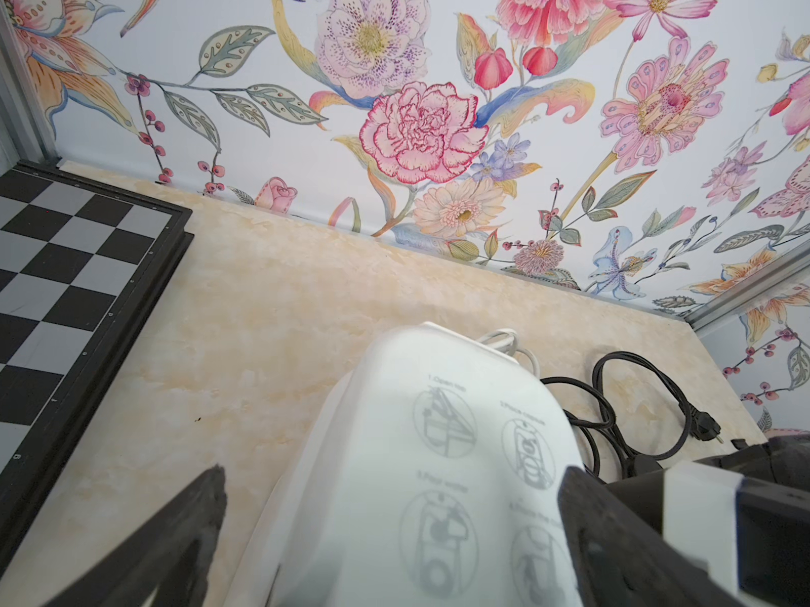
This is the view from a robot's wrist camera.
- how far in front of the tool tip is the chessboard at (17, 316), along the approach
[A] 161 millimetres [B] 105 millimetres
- A
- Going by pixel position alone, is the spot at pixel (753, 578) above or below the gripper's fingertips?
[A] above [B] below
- B
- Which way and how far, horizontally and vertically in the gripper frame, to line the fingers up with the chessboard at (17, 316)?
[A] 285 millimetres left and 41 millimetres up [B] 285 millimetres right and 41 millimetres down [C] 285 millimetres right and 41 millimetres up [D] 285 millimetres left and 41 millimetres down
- D
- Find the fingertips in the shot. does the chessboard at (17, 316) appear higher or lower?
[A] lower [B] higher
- B
